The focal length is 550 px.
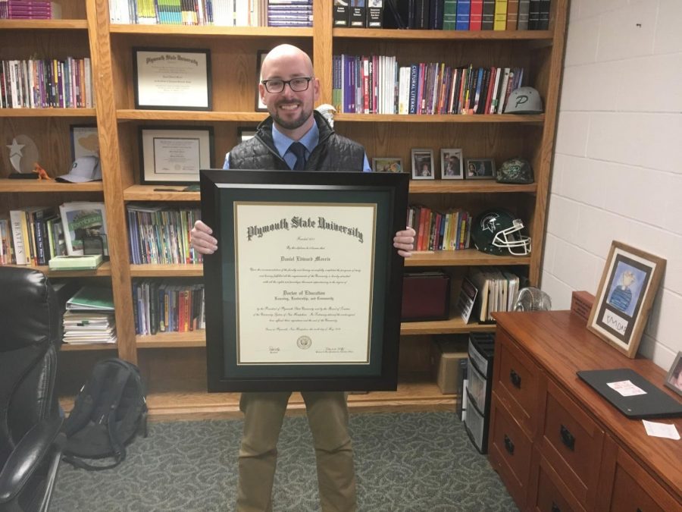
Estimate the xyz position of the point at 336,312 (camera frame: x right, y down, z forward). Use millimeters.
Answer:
(-12, 168, 1627)

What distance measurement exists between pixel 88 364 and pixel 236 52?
1.84 meters

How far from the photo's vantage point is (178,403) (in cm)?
280

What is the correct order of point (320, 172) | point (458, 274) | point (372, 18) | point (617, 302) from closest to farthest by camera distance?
1. point (320, 172)
2. point (617, 302)
3. point (372, 18)
4. point (458, 274)

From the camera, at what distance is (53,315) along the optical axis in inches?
68.3

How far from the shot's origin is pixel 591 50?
230 centimetres

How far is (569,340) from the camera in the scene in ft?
6.66

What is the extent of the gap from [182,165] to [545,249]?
1.86 meters

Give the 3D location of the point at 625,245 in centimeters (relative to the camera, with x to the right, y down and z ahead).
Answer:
(104, -4, 201)

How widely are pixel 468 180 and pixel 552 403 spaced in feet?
4.46

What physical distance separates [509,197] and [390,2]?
1185mm

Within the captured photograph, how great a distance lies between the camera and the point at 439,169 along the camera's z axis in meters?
2.93

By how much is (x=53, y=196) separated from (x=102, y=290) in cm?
55

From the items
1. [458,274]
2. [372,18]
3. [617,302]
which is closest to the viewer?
[617,302]

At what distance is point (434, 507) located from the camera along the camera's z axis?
7.07 feet

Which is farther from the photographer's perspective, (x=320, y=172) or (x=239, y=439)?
(x=239, y=439)

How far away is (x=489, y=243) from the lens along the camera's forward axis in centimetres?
277

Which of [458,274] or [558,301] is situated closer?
[558,301]

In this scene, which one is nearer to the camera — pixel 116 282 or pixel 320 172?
pixel 320 172

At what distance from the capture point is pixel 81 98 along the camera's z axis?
256 cm

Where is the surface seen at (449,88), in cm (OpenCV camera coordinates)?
(53, -81, 268)

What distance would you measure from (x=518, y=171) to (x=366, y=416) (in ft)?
4.71

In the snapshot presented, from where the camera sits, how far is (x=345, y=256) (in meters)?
1.58
